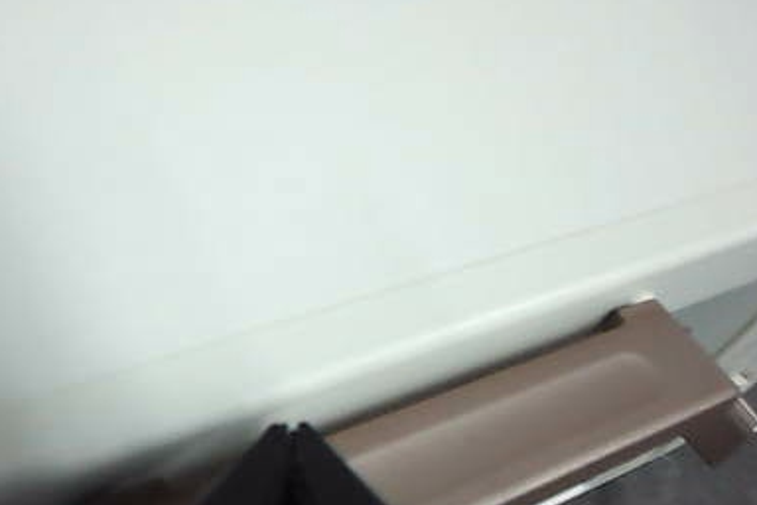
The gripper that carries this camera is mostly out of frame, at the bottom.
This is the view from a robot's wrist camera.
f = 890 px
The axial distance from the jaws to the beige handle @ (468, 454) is thirty-nine millimetres.
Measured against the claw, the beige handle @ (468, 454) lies right.
